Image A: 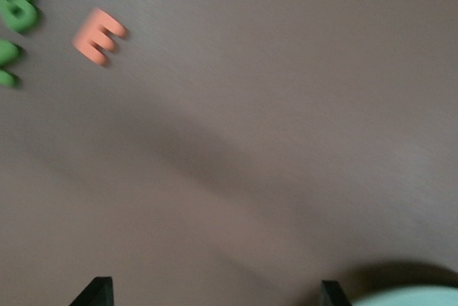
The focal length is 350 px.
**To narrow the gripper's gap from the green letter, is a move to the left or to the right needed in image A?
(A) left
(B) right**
(A) left

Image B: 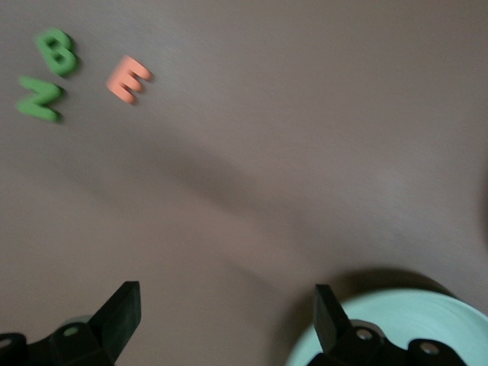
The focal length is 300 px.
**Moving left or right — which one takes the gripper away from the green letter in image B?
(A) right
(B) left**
(A) right

